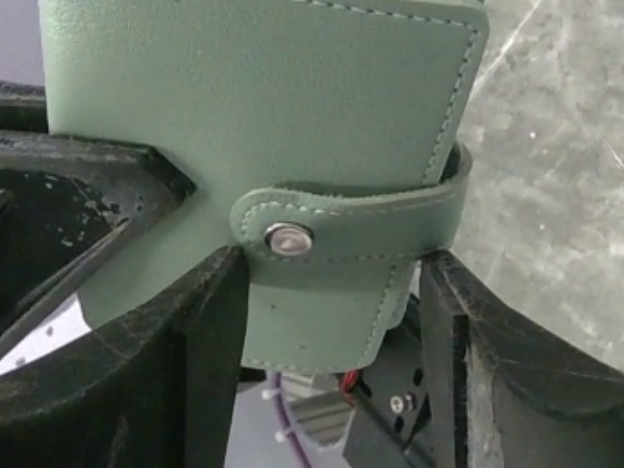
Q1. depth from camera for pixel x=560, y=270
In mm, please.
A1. 325 millimetres

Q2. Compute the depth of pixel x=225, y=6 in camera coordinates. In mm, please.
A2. 109 millimetres

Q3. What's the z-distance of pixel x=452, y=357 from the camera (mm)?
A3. 87 millimetres

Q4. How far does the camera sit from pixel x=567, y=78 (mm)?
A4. 315 millimetres

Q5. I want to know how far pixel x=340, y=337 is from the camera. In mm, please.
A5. 166 millimetres

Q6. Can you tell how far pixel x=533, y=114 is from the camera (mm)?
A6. 332 millimetres

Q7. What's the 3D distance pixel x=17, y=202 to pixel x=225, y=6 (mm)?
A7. 67 millimetres

